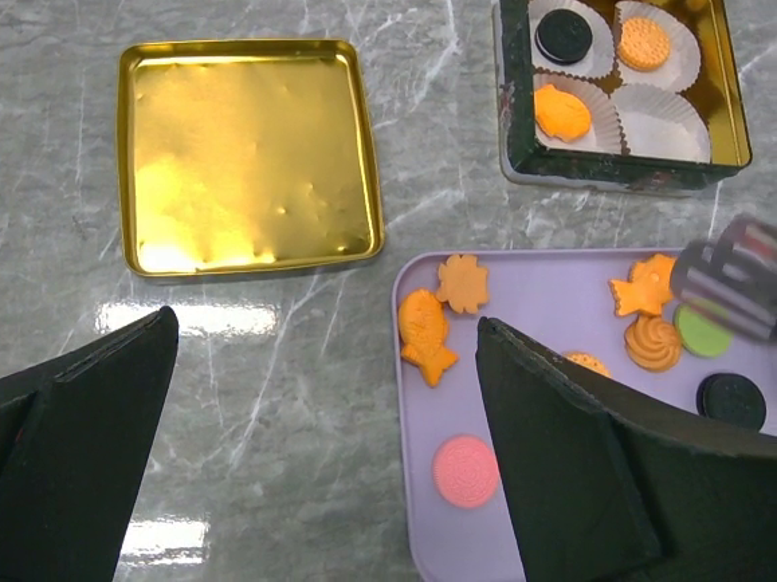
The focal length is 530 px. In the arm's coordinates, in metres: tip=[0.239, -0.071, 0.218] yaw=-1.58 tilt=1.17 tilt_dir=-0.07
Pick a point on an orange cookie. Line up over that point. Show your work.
Orange cookie: at (644, 44)
Going straight down, the gripper lands at: (287, 378)
Error right in the image ≈ 0.283 m
Error up in the image ≈ 0.278 m
Image right, in the arm's axes = (cos(yaw), sin(yaw)) = (cos(-1.58), sin(-1.58)) = (-0.009, -1.000)
Image up, in the arm's axes = (-sin(yaw), cos(yaw)) = (1.000, -0.009)
Move = error right × image right + error up × image up = 0.283 × (-0.009, -1.000) + 0.278 × (1.000, -0.009) = (0.275, -0.286) m
New position = tip + move = (0.239, -0.071) + (0.275, -0.286) = (0.514, -0.357) m
Length of the move = √(0.275² + (-0.286)²) = 0.397 m
Lined up to begin with (within 0.02 m)? 0.397 ≥ 0.02, so no
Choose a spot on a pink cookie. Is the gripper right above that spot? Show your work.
Pink cookie: at (464, 461)
Going straight down, the gripper lands at: (287, 378)
Error right in the image ≈ 0.117 m
Error up in the image ≈ -0.051 m
Image right, in the arm's axes = (cos(yaw), sin(yaw)) = (cos(-1.58), sin(-1.58)) = (-0.009, -1.000)
Image up, in the arm's axes = (-sin(yaw), cos(yaw)) = (1.000, -0.009)
Move = error right × image right + error up × image up = 0.117 × (-0.009, -1.000) + (-0.051) × (1.000, -0.009) = (-0.052, -0.117) m
New position = tip + move = (0.239, -0.071) + (-0.052, -0.117) = (0.187, -0.188) m
Length of the move = √((-0.052)² + (-0.117)²) = 0.128 m
Lined up (within 0.02 m)? 0.128 ≥ 0.02, so no
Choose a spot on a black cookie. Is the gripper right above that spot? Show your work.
Black cookie: at (564, 32)
Going straight down, the gripper lands at: (287, 378)
Error right in the image ≈ 0.211 m
Error up in the image ≈ 0.280 m
Image right, in the arm's axes = (cos(yaw), sin(yaw)) = (cos(-1.58), sin(-1.58)) = (-0.009, -1.000)
Image up, in the arm's axes = (-sin(yaw), cos(yaw)) = (1.000, -0.009)
Move = error right × image right + error up × image up = 0.211 × (-0.009, -1.000) + 0.280 × (1.000, -0.009) = (0.278, -0.214) m
New position = tip + move = (0.239, -0.071) + (0.278, -0.214) = (0.517, -0.285) m
Length of the move = √(0.278² + (-0.214)²) = 0.351 m
Lined up (within 0.02 m)? 0.351 ≥ 0.02, so no
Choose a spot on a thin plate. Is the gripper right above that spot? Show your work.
Thin plate: at (247, 166)
Going straight down, the gripper lands at: (287, 378)
Error right in the image ≈ -0.035 m
Error up in the image ≈ 0.147 m
Image right, in the arm's axes = (cos(yaw), sin(yaw)) = (cos(-1.58), sin(-1.58)) = (-0.009, -1.000)
Image up, in the arm's axes = (-sin(yaw), cos(yaw)) = (1.000, -0.009)
Move = error right × image right + error up × image up = -0.035 × (-0.009, -1.000) + 0.147 × (1.000, -0.009) = (0.147, 0.034) m
New position = tip + move = (0.239, -0.071) + (0.147, 0.034) = (0.386, -0.037) m
Length of the move = √(0.147² + 0.034²) = 0.151 m
Lined up (within 0.02 m)? 0.151 ≥ 0.02, so no
